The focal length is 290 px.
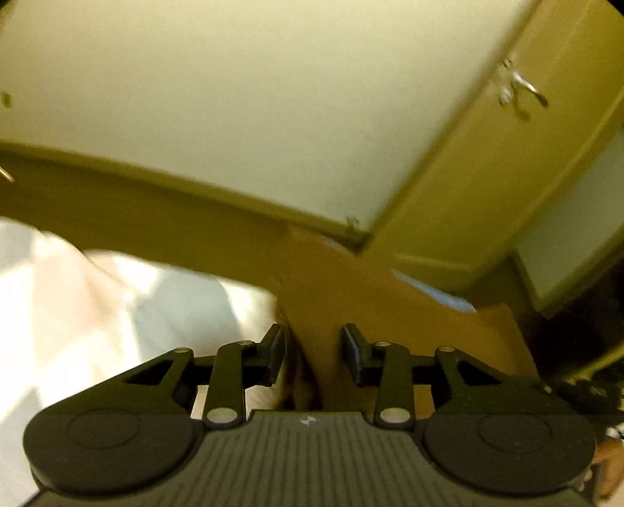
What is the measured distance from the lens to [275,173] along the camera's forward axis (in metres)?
1.22

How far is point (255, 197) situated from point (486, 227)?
3.519ft

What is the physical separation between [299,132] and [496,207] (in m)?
0.88

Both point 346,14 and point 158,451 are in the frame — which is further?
point 346,14

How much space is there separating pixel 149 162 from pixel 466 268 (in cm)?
164.8

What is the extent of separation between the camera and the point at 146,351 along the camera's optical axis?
0.26m

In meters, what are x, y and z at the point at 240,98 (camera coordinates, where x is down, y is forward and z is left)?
(-0.612, 0.920, 0.262)

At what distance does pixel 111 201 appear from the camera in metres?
1.09

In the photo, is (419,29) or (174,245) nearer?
(419,29)

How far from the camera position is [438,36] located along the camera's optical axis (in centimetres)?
68.8

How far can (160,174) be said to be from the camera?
45.70 inches

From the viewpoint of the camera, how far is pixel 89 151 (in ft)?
3.32

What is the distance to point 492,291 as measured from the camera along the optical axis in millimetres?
1611

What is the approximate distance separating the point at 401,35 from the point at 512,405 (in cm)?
105.5

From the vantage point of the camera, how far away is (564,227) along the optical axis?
4.500ft

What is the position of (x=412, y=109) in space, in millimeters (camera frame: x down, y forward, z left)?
(-586, 942, -368)

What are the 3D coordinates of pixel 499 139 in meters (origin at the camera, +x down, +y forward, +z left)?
(-0.430, 0.776, -0.627)

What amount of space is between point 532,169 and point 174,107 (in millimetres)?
1425

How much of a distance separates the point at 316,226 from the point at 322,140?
450 mm

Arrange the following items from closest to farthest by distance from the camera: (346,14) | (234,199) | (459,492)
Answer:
(459,492), (346,14), (234,199)

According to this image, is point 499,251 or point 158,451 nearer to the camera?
point 158,451

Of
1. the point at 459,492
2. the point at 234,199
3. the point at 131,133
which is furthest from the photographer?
the point at 234,199

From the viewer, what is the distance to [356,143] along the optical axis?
42.83 inches
